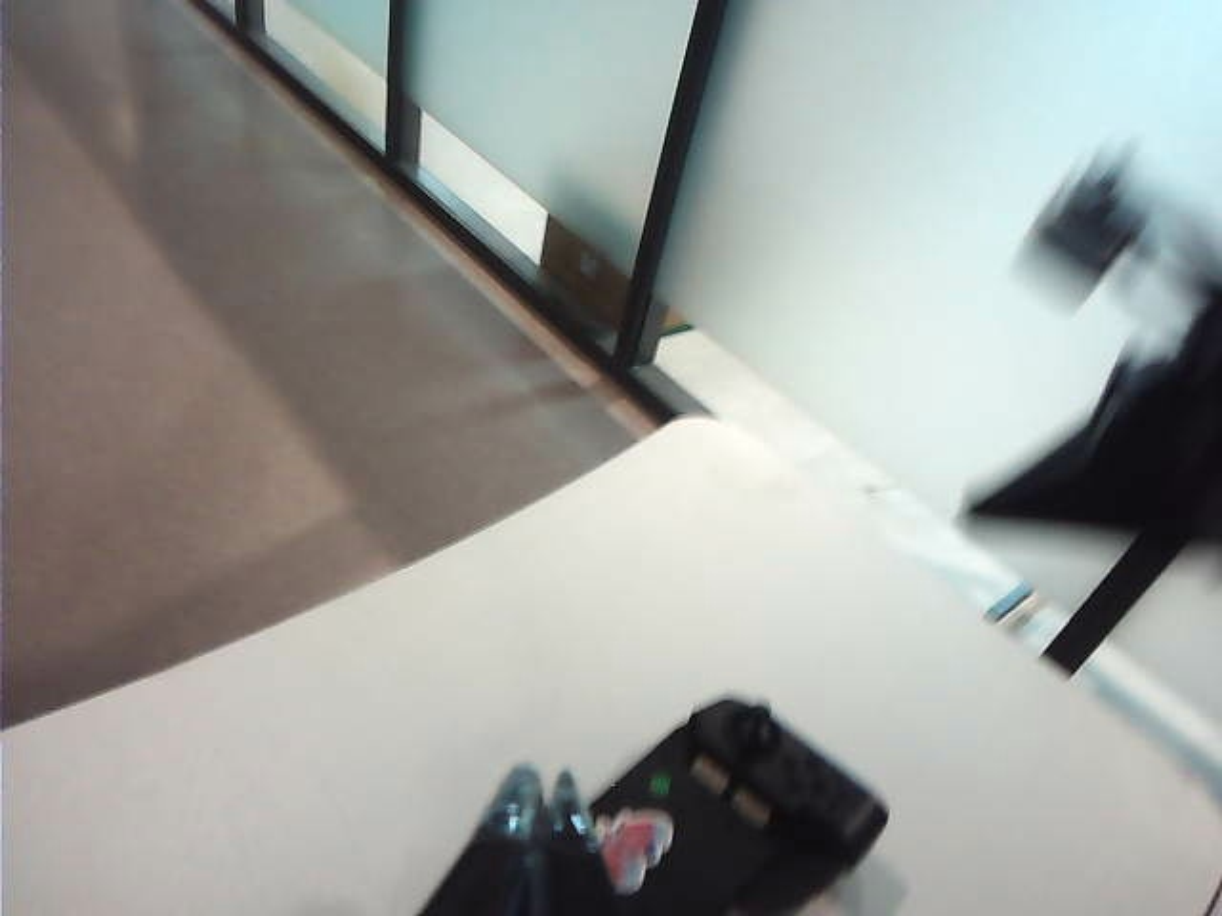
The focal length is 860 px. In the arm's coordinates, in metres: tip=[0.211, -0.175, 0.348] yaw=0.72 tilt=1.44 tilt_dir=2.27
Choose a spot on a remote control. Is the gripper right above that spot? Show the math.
Remote control: at (764, 804)
Where the gripper would land: below the image
Offset right in the image ≈ 0.121 m
Offset up in the image ≈ 0.189 m
Image right, in the arm's axes = (cos(yaw), sin(yaw)) = (cos(0.72), sin(0.72)) = (0.752, 0.659)
Image up, in the arm's axes = (-sin(yaw), cos(yaw)) = (-0.659, 0.752)
Move = offset right × image right + offset up × image up = 0.121 × (0.752, 0.659) + 0.189 × (-0.659, 0.752) = (-0.034, 0.222) m
Target = tip + move = (0.211, -0.175) + (-0.034, 0.222) = (0.177, 0.047) m
Length of the move = √((-0.034)² + 0.222²) = 0.225 m
Lined up (within 0.02 m)? 0.225 ≥ 0.02, so no
